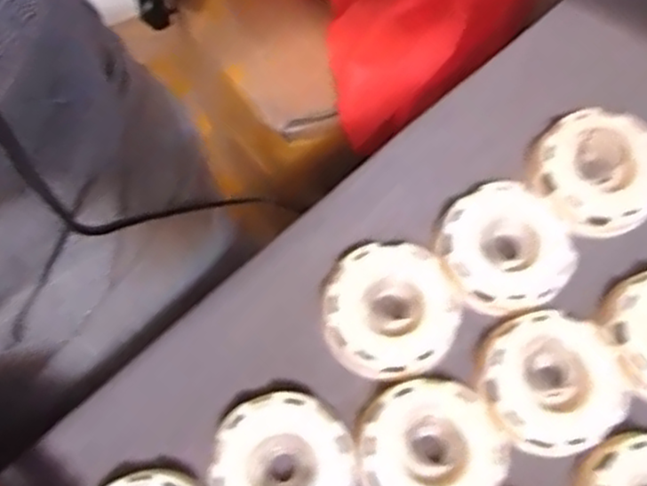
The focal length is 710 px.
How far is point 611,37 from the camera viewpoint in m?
0.433

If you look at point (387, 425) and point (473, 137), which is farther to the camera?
point (473, 137)

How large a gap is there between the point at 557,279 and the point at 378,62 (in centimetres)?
42.3

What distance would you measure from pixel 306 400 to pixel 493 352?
0.308 feet

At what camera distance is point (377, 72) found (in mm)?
729

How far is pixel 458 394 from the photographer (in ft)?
1.120

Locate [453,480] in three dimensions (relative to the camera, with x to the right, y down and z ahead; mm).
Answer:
(59, 108, 332)

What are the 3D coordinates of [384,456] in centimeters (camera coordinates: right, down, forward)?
(2.8, 9.8, 33.3)

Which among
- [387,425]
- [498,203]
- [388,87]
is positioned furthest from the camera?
[388,87]

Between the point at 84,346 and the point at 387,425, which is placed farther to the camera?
the point at 84,346

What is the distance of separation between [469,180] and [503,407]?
12.3 centimetres

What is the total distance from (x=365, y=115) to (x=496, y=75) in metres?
0.325

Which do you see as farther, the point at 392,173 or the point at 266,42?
the point at 266,42

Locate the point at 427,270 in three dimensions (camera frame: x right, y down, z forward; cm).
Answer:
(5.2, 1.4, 36.0)

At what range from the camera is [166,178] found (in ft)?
1.589

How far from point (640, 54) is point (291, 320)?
0.262 m

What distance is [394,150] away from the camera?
413mm

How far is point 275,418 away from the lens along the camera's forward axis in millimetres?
336

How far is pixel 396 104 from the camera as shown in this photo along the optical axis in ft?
2.374

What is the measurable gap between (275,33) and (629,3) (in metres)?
0.476

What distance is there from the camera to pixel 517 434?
1.124ft

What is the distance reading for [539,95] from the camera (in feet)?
1.377

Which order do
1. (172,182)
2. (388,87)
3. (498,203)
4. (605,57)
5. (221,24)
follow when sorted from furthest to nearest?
(221,24)
(388,87)
(172,182)
(605,57)
(498,203)
